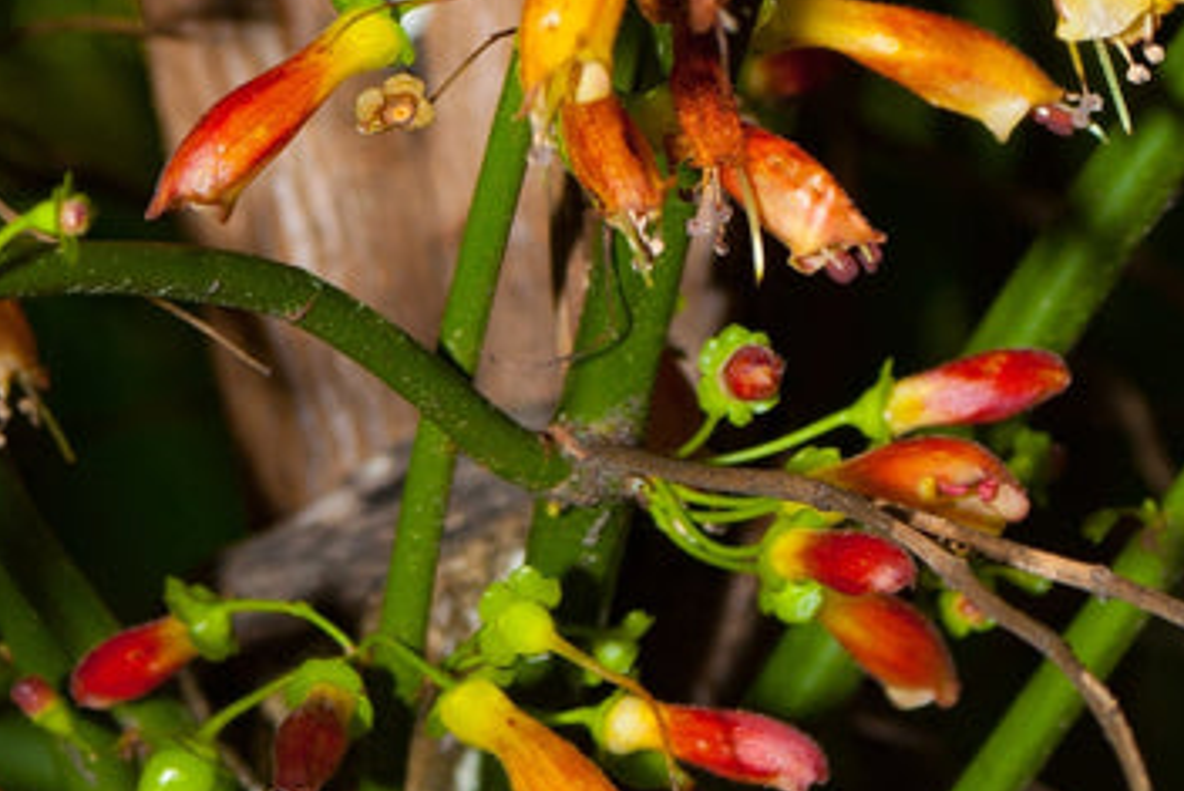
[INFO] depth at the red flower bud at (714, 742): 8.5 inches.
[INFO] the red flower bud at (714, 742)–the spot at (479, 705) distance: 0.6 inches.
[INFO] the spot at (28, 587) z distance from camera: 9.1 inches.
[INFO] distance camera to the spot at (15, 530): 8.9 inches.
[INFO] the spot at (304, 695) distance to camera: 8.5 inches.
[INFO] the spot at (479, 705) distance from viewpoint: 8.4 inches.
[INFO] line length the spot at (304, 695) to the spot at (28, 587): 1.0 inches.
